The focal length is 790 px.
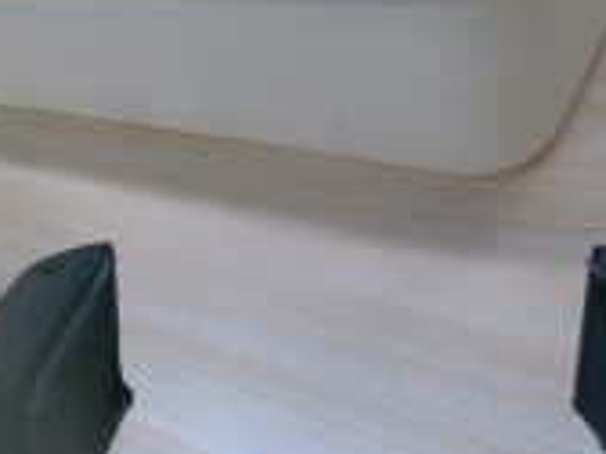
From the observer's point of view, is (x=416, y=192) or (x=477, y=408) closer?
(x=477, y=408)

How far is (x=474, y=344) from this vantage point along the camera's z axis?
0.21 m

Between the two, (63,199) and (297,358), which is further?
(63,199)

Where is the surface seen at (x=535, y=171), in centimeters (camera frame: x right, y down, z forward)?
(7.0, -1.7, 23.8)

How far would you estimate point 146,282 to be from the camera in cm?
26.4

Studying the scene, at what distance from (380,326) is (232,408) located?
48 millimetres

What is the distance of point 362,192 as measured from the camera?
25.7 centimetres

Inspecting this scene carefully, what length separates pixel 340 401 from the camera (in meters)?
0.21

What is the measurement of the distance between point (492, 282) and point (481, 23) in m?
0.07

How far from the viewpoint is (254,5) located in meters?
0.22

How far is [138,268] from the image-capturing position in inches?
10.65

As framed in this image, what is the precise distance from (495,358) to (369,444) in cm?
3.9

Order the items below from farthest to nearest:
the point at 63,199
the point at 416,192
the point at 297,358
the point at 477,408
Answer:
the point at 63,199 → the point at 416,192 → the point at 297,358 → the point at 477,408

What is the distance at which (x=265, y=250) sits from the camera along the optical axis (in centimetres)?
25.5

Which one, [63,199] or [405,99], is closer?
[405,99]

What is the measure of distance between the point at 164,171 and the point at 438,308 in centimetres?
13.1

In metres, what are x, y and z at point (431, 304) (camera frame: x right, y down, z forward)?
(0.036, 0.022, 0.219)

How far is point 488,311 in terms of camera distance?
0.21 meters

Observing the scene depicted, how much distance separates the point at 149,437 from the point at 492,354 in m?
0.10

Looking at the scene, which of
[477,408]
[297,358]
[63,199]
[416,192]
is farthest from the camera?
[63,199]

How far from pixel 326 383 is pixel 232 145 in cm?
11.7

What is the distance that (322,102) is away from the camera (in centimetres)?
24.5

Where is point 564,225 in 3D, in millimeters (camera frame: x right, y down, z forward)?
(73, 0, 222)
